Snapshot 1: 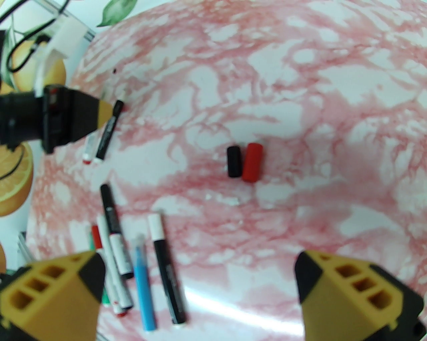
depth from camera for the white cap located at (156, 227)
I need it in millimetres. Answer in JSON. {"result_mm": 244}
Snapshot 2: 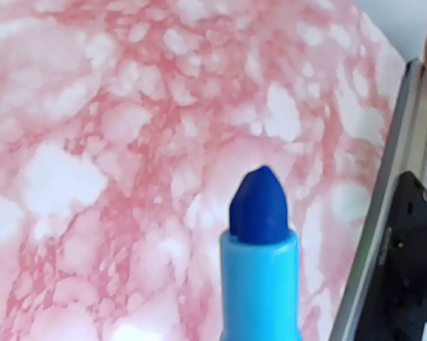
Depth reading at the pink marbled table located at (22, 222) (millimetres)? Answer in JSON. {"result_mm": 229}
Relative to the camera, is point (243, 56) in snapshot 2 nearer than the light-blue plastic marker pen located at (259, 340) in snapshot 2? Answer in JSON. {"result": false}
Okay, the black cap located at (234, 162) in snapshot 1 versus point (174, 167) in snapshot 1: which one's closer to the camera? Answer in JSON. {"result": "black cap located at (234, 162) in snapshot 1"}
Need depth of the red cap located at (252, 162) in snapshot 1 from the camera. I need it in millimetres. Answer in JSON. {"result_mm": 213}
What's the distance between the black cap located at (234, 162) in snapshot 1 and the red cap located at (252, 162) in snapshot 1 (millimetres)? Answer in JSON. {"result_mm": 20}
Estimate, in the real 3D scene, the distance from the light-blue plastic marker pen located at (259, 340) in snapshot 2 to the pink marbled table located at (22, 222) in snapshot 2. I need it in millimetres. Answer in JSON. {"result_mm": 207}
